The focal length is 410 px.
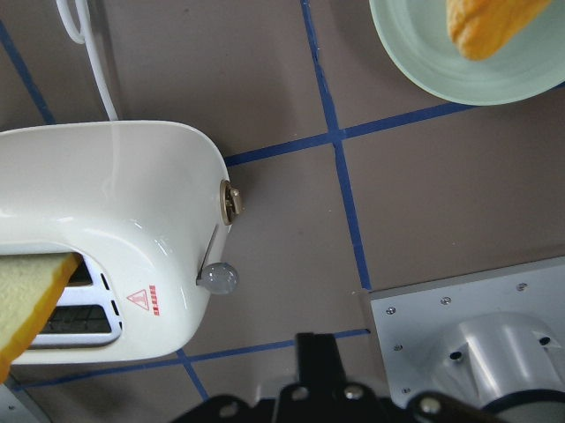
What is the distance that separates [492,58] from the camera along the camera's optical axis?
0.320 meters

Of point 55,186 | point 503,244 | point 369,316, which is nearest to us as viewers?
point 55,186

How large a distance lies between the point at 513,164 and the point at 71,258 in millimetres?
370

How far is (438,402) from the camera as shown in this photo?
104 millimetres

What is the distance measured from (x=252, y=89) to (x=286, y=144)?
0.056 meters

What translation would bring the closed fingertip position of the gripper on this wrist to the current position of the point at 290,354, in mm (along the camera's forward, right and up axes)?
(349, -8, -122)

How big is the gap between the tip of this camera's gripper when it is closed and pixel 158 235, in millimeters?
128

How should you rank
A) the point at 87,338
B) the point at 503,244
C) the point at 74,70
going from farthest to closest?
the point at 503,244, the point at 74,70, the point at 87,338

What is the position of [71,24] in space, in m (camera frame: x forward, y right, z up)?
(0.307, -0.164, 0.140)

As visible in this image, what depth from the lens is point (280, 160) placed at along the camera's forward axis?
0.378 meters

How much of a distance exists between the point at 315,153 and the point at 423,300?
207 millimetres

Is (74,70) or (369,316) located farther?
(369,316)

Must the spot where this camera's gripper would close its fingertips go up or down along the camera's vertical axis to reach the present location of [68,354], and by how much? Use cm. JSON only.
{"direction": "down", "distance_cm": 4.1}

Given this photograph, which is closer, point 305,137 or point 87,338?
point 87,338

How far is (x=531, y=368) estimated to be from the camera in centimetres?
41.7

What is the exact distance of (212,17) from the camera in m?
0.317

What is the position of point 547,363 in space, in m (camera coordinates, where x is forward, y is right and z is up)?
(0.434, 0.278, -0.166)

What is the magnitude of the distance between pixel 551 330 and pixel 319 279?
27.1 cm

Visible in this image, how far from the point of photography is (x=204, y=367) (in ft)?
1.723

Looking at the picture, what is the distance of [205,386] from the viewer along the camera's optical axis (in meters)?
0.545

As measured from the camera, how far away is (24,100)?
13.95 inches

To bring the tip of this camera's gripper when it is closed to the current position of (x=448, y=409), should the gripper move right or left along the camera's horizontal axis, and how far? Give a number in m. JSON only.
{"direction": "right", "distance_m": 0.030}

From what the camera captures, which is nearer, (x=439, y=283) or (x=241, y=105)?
(x=241, y=105)

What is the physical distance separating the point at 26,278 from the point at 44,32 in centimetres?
20.7

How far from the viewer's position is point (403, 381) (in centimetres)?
51.3

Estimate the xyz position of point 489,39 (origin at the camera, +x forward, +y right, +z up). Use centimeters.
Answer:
(28.9, 14.3, 12.1)

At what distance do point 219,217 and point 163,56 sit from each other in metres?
0.139
